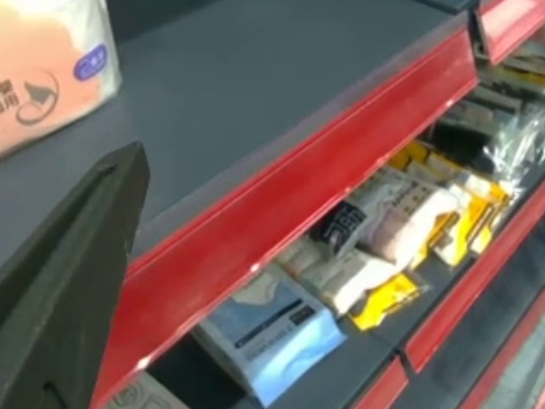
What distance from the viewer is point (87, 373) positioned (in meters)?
0.10

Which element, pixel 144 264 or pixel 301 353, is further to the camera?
pixel 301 353

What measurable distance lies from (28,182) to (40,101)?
3.9 centimetres

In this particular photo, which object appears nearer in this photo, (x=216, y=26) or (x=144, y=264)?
(x=144, y=264)

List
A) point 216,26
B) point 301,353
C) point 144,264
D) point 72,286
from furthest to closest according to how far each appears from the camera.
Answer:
point 301,353, point 216,26, point 144,264, point 72,286

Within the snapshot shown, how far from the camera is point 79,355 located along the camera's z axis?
9.5cm

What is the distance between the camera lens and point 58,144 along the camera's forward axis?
28.0 centimetres

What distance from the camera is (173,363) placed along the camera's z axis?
2.101 ft

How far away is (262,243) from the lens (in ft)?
0.88

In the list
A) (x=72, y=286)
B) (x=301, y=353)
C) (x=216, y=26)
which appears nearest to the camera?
(x=72, y=286)

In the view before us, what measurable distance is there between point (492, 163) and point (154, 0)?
0.56 metres

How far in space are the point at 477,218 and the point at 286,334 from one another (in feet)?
0.98

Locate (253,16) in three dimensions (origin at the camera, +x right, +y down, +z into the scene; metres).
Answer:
(-0.012, -0.123, 0.365)

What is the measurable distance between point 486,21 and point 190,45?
0.632 feet

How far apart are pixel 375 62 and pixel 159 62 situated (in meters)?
0.12

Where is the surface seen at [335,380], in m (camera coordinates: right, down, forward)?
(0.071, 0.194, 0.620)

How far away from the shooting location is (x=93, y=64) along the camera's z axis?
0.28m

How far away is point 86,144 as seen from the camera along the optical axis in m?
0.28

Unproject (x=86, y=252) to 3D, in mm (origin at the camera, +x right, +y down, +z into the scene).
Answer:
(-31, 8, 99)

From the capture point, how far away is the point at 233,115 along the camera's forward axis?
283 mm

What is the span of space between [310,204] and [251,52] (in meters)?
0.10

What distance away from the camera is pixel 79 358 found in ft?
0.31

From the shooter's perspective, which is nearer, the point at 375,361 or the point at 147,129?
the point at 147,129
